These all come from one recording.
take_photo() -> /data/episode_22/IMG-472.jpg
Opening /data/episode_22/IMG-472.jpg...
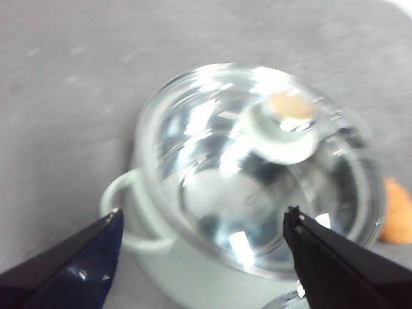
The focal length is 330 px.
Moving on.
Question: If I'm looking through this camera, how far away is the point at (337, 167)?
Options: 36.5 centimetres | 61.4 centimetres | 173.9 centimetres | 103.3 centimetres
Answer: 36.5 centimetres

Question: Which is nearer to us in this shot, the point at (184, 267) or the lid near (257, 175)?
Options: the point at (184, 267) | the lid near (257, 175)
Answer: the point at (184, 267)

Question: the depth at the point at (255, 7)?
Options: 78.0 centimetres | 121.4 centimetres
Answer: 78.0 centimetres

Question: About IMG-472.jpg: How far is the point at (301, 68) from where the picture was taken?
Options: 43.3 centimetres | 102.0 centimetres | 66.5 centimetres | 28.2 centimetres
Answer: 66.5 centimetres

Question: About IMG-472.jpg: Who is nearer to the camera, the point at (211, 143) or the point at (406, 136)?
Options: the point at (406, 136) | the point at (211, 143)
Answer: the point at (211, 143)

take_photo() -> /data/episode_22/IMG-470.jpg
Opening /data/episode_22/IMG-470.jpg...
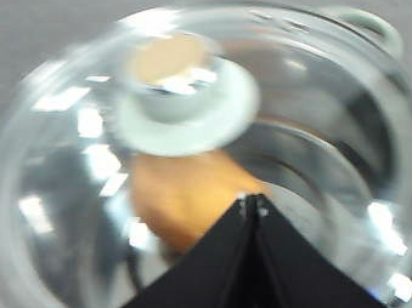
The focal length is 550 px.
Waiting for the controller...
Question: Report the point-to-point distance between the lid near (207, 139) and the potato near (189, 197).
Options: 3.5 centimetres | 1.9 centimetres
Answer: 3.5 centimetres

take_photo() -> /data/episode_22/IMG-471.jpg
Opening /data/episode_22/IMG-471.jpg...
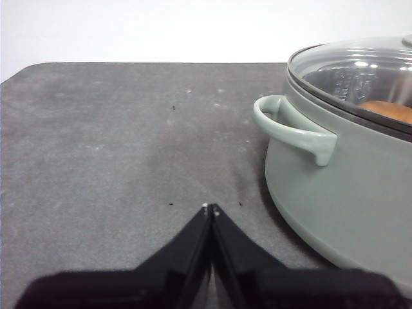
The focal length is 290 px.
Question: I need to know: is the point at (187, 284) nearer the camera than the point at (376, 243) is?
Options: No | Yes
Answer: Yes

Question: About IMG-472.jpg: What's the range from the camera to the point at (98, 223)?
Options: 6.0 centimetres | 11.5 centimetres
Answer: 11.5 centimetres

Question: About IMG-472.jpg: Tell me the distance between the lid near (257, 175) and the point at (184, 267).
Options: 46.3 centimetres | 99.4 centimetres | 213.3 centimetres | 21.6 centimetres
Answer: 21.6 centimetres

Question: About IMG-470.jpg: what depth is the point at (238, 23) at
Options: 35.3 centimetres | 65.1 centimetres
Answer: 35.3 centimetres

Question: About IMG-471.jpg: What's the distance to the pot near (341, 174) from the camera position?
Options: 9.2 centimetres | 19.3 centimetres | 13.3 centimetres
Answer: 19.3 centimetres

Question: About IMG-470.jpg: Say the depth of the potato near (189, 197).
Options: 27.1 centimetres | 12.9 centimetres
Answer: 27.1 centimetres

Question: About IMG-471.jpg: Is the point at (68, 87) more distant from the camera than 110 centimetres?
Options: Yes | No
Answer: No

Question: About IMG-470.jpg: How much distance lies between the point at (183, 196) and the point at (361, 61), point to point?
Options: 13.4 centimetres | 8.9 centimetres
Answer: 13.4 centimetres

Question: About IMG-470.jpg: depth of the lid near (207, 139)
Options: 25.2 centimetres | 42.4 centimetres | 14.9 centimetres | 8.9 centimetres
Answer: 25.2 centimetres

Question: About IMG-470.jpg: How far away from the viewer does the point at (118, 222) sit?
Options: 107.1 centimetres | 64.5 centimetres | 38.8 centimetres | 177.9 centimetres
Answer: 38.8 centimetres

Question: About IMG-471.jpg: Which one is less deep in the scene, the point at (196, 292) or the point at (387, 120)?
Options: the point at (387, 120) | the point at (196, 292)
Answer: the point at (196, 292)

